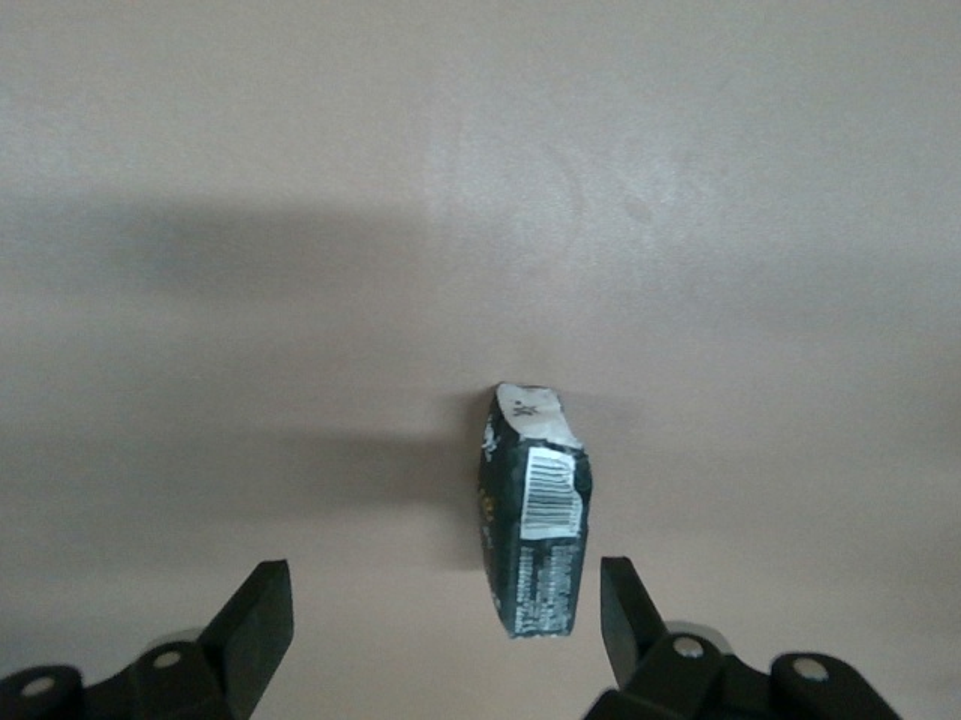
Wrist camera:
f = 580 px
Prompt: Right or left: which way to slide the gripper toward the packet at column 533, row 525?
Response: right

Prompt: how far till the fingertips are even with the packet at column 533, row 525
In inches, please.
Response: ~0.7 in

